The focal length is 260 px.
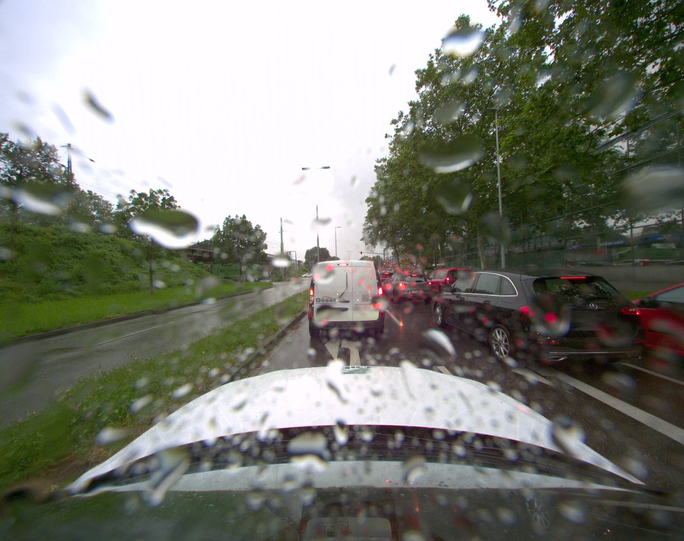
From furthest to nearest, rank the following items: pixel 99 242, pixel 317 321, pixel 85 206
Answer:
pixel 85 206 > pixel 99 242 > pixel 317 321

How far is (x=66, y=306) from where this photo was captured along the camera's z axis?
12207mm

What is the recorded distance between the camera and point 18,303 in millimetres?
12274

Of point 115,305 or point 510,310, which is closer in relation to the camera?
point 510,310

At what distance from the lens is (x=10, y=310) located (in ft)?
35.2

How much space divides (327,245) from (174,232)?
15.9 metres

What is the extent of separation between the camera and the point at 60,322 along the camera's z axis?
9.04 meters

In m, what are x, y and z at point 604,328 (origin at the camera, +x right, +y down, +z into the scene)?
(3.57, 0.81, 3.55)

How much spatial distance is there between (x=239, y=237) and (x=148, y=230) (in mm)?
13149

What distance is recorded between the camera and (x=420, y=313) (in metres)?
11.4

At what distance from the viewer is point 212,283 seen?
98.6ft

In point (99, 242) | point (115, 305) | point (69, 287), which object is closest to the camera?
point (115, 305)

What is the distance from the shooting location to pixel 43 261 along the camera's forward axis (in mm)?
16723

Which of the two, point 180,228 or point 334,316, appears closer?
point 334,316

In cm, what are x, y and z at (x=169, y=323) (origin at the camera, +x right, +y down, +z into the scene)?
(-647, 196, 933)

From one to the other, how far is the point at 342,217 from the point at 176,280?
25.3 meters

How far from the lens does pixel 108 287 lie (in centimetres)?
1745

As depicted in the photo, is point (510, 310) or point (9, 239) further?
point (9, 239)

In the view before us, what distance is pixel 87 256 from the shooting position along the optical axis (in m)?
20.9

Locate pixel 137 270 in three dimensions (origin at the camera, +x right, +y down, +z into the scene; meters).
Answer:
(-19.48, 0.13, 23.84)

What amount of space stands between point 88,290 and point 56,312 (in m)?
8.21

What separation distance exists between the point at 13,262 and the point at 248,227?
1878 centimetres

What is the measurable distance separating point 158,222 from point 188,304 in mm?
6198
